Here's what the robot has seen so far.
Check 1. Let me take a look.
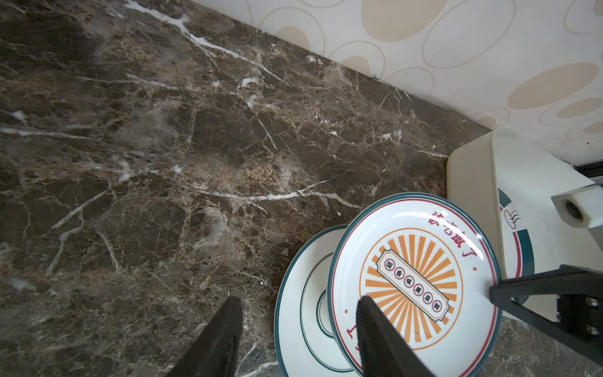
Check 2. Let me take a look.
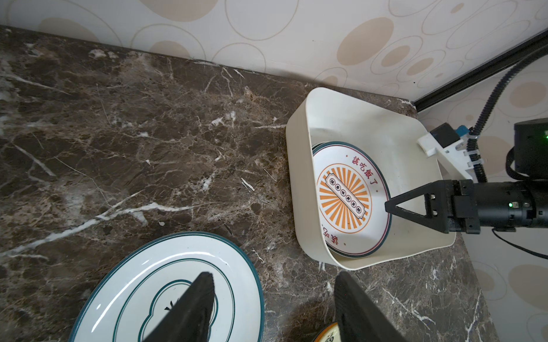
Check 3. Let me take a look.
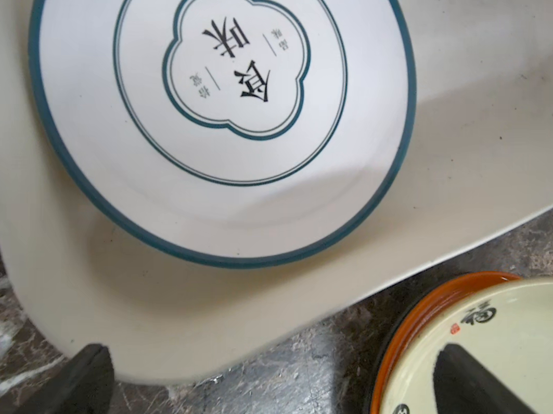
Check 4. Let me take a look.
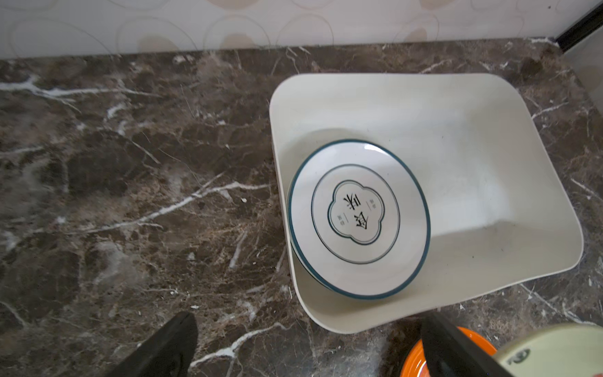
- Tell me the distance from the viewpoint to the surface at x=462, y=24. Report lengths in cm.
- Somewhere near 44.9cm.
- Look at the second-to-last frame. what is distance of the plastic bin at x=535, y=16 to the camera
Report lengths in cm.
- 25.2cm or so.
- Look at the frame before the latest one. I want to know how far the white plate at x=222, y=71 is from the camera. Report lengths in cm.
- It's about 16.4cm away.
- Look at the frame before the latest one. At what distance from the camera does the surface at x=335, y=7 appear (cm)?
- I'd estimate 18.1cm.
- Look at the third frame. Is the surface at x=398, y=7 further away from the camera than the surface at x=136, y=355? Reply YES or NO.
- YES
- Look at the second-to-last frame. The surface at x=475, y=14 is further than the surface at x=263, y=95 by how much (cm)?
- That's about 6.8cm.
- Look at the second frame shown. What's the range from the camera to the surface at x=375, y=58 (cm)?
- It's roughly 43.3cm from the lens.
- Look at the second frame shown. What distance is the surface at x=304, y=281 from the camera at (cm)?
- The camera is 30.0cm from the surface at x=304, y=281.
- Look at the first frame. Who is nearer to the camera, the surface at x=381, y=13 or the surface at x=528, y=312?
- Pretty sure it's the surface at x=528, y=312.
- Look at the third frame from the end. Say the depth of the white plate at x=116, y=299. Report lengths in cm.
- It's roughly 19.1cm from the lens.
